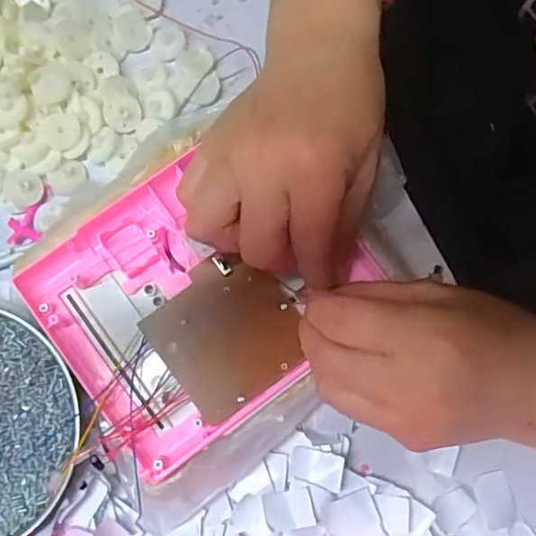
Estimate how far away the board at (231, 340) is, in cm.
29.2
